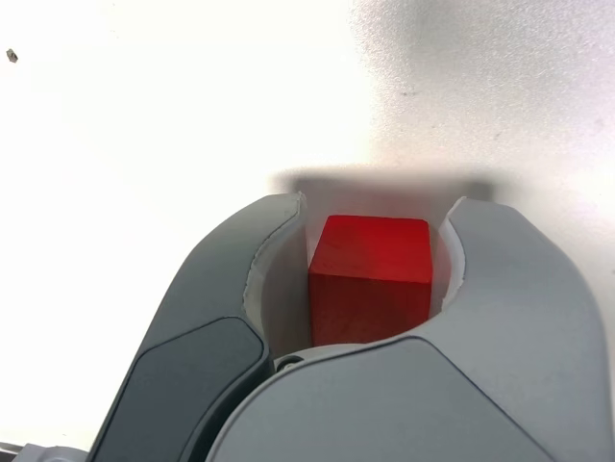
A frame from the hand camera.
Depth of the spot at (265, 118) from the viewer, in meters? Roughly 0.14 meters from the viewpoint.
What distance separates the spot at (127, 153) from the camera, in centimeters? About 16 centimeters from the camera.
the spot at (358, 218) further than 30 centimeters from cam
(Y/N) N.
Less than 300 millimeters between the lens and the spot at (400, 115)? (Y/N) Y.
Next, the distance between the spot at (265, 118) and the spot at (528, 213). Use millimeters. roughly 104 millimeters
